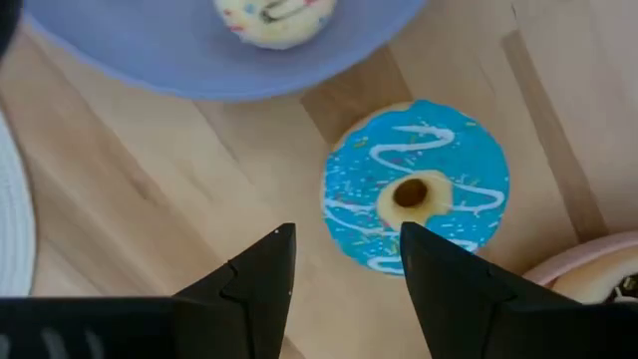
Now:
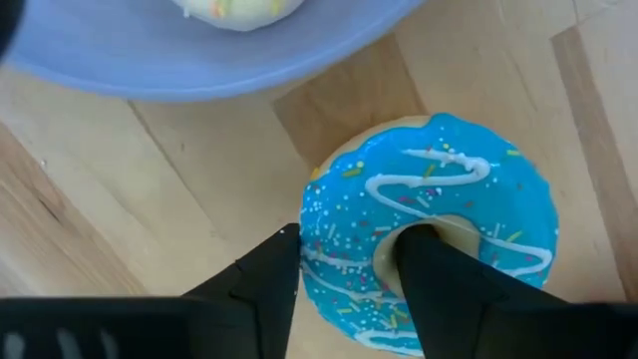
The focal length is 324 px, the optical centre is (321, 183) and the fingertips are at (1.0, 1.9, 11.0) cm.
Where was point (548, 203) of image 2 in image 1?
[499, 158]
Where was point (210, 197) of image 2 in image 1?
[257, 172]
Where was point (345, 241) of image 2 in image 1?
[357, 192]
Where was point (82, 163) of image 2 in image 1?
[162, 151]
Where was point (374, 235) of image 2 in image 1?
[377, 187]
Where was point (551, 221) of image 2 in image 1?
[502, 171]
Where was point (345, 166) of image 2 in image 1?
[355, 140]
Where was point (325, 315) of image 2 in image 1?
[344, 248]
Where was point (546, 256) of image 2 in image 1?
[500, 196]
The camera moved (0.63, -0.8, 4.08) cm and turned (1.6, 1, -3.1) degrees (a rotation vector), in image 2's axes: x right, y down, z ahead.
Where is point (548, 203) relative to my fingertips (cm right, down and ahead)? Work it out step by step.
In image 1: (499, 158)
Lens distortion: small
Corrected for the turn = (499, 158) rotated by (-1.6, -1, 3.1) degrees = (492, 177)
Shift in x = 492 − 548 = -56 px
Pixels from centre = 492 − 321 = 171 px
Depth = (focal length × move right − pixels from centre × move ahead) ÷ shift = (324 × 0.63 − 171 × 4.08) ÷ (-56) = (204.12 − 697.68) ÷ (-56) = -493.56 ÷ (-56) = 8.8 cm
Right of the camera = (x − centre x) × depth ÷ focal length = (548 − 321) × 8.8 ÷ 324 = 6.2 cm
Down from the camera = (y − centre y) × depth ÷ focal length = (203 − 183) × 8.8 ÷ 324 = 0.5 cm
From the fingertips = (right, down, depth) − fingertips = (6.2, 0.5, 8.8) − (1.0, 1.9, 11.0) = (5.2, -1.4, -2.2) cm
Is that point where the fingertips would close? no
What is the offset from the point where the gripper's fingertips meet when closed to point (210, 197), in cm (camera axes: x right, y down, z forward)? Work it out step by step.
In image 1: (257, 172)
Lens distortion: small
Corrected for the turn = (257, 172) rotated by (-1.6, -1, 3.1) degrees = (252, 177)
Shift in x = 252 − 210 = 42 px
Pixels from centre = 252 − 321 = -69 px
Depth = (focal length × move right − pixels from centre × move ahead) ÷ shift = (324 × 0.63 − (-69) × 4.08) ÷ 42 = (204.12 − (-281.52)) ÷ 42 = 485.64 ÷ 42 = 11.6 cm
Right of the camera = (x − centre x) × depth ÷ focal length = (210 − 321) × 11.6 ÷ 324 = -4.0 cm
Down from the camera = (y − centre y) × depth ÷ focal length = (197 − 183) × 11.6 ÷ 324 = 0.5 cm
From the fingertips = (right, down, depth) − fingertips = (-4.0, 0.5, 11.6) − (1.0, 1.9, 11.0) = (-5.0, -1.4, 0.6) cm
Is that point where the fingertips would close? maybe
